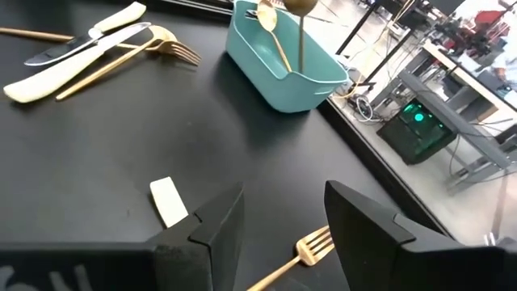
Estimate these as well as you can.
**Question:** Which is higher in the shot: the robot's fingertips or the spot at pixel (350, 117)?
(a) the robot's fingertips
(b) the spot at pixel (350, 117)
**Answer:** (b) the spot at pixel (350, 117)

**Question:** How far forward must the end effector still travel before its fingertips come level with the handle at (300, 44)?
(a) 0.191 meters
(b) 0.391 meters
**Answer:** (b) 0.391 meters

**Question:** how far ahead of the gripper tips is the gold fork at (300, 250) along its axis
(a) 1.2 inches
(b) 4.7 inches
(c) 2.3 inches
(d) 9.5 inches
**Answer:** (b) 4.7 inches

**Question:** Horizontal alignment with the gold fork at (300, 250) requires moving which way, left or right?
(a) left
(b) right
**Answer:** (b) right

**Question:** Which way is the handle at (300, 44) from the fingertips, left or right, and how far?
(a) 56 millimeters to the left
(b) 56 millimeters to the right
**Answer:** (b) 56 millimeters to the right

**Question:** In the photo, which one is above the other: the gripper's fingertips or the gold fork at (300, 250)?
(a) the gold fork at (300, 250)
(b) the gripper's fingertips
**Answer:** (b) the gripper's fingertips

